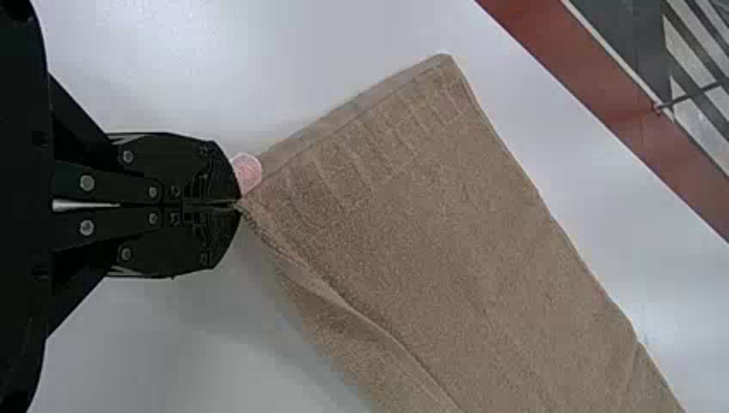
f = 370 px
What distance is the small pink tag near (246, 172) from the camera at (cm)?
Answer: 24.1 cm, roughly.
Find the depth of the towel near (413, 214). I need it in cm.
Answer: Maybe 32.0 cm.
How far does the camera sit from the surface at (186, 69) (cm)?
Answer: I'd estimate 25.1 cm.
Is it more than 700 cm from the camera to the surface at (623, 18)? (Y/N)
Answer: N
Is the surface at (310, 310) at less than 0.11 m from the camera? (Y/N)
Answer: N
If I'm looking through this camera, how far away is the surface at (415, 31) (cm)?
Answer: Depth: 38.6 cm.
